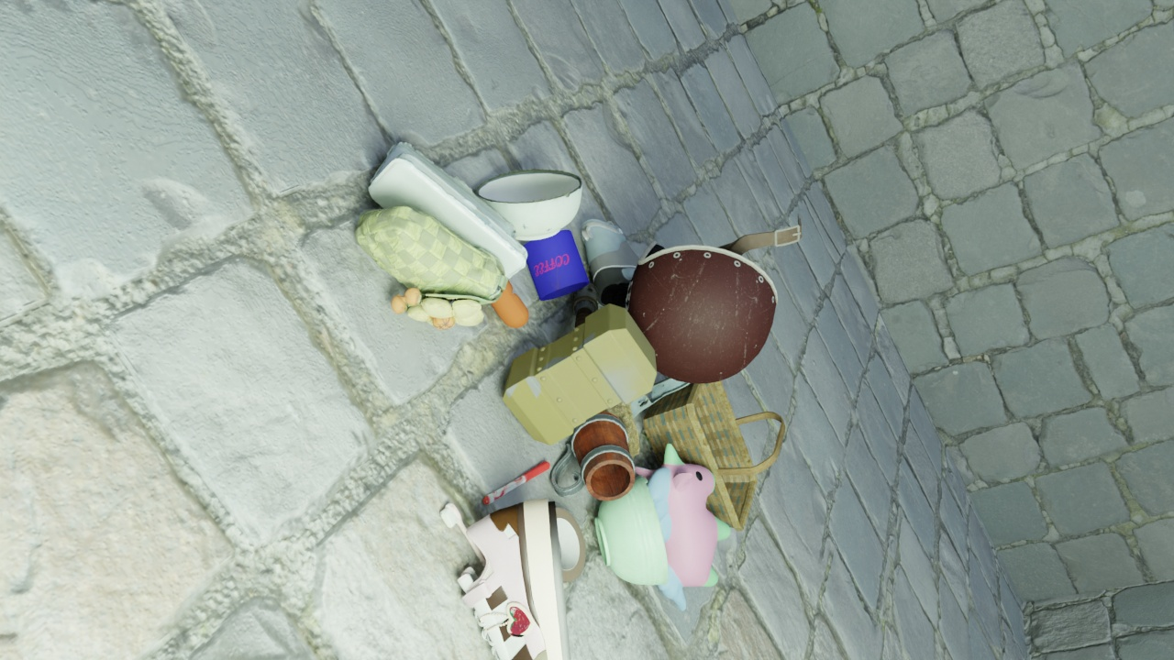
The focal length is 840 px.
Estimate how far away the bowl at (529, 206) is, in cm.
122.0
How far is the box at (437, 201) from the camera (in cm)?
106.3
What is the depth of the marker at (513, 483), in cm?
107.9
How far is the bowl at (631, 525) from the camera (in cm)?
115.5
